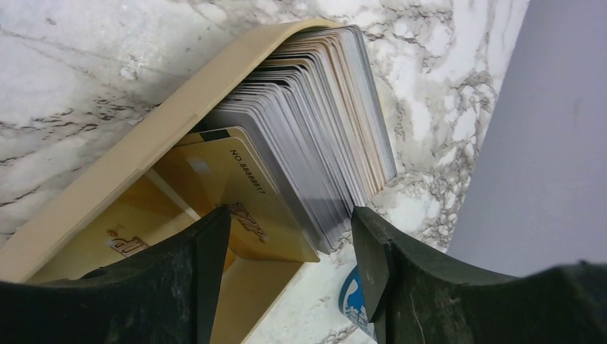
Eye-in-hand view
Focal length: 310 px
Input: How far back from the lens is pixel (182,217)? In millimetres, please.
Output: 160 mm
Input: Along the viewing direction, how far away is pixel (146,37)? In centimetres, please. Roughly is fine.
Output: 13 cm
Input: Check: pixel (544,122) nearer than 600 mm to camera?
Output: Yes
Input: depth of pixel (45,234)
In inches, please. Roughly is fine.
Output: 4 in
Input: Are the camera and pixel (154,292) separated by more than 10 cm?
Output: No
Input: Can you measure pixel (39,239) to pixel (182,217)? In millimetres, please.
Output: 65 mm
